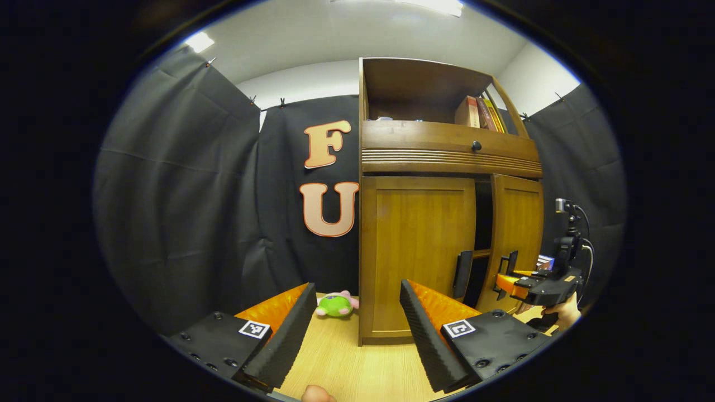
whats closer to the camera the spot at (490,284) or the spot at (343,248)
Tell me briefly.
Going with the spot at (490,284).
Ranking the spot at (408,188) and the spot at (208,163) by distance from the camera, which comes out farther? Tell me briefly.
Farther: the spot at (208,163)
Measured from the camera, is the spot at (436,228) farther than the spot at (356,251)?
no
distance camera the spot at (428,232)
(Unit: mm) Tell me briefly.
384 millimetres or so.
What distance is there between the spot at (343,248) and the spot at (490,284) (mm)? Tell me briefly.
Around 750 millimetres.
